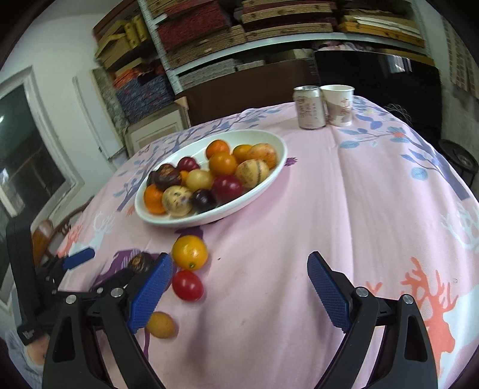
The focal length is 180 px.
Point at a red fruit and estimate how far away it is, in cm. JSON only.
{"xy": [227, 188], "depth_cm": 20.5}
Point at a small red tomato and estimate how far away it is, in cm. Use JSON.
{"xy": [187, 284], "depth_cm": 14.6}
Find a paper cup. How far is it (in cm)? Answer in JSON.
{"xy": [336, 96], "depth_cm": 28.0}
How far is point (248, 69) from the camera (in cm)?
89.6
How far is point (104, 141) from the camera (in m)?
1.13
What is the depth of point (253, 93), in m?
0.98
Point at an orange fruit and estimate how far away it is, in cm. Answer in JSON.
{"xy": [217, 146], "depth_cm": 30.5}
